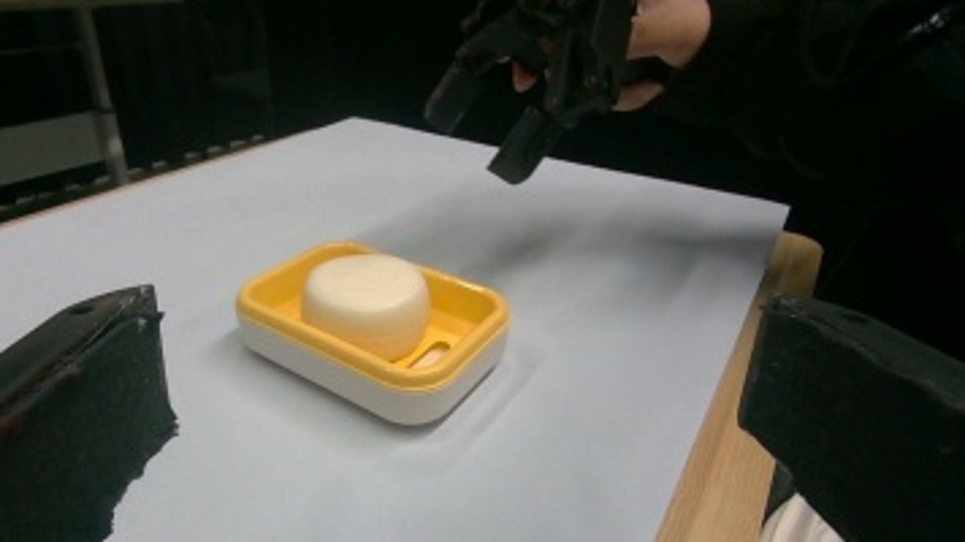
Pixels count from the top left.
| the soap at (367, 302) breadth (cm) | 6.6 |
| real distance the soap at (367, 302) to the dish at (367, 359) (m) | 0.033 |
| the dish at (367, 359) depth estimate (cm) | 26.5 |
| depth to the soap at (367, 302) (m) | 0.286 |
